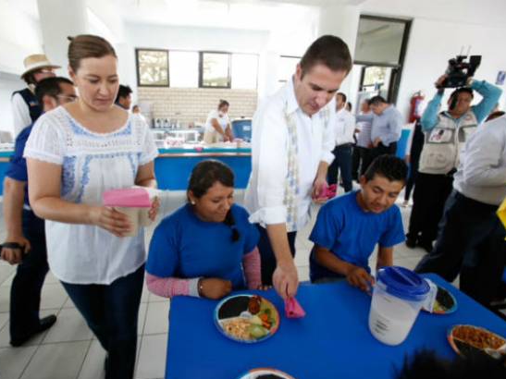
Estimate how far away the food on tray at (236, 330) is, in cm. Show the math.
Edges: (222, 325), (251, 325)
True size ~ 8.8 cm
Size in pixels = 251 - 222 = 29 px
Focal length ~ 270 px
Distance from the camera = focal length * true size / size in pixels = 270 * 8.8 / 29 = 81.9 cm
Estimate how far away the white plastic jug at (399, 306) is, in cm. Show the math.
Edges: (409, 269), (376, 339)
True size ~ 22.2 cm
Size in pixels = sqrt((409 - 376)**2 + (339 - 269)**2) = 77 px
Distance from the camera = focal length * true size / size in pixels = 270 * 22.2 / 77 = 77.8 cm
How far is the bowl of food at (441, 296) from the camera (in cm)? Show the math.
Edges: (429, 279), (430, 313)
True size ~ 12.0 cm
Size in pixels = sqrt((430 - 429)**2 + (313 - 279)**2) = 34 px
Distance from the camera = focal length * true size / size in pixels = 270 * 12.0 / 34 = 95.3 cm
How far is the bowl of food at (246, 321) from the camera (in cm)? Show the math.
Edges: (214, 317), (279, 317)
True size ~ 21.0 cm
Size in pixels = 279 - 214 = 65 px
Distance from the camera = focal length * true size / size in pixels = 270 * 21.0 / 65 = 87.2 cm
